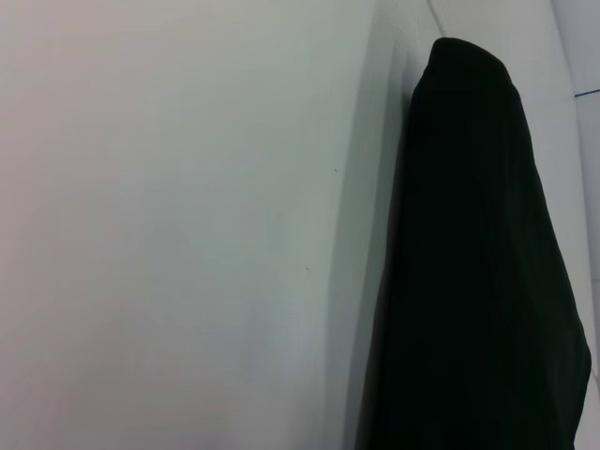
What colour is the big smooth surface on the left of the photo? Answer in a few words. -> White or pale grey
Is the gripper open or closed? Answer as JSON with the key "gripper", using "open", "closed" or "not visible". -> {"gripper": "not visible"}
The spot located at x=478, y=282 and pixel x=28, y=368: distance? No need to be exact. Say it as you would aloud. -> Six inches.
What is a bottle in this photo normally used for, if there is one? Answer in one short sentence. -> There is no bottle to be seen in this photo.
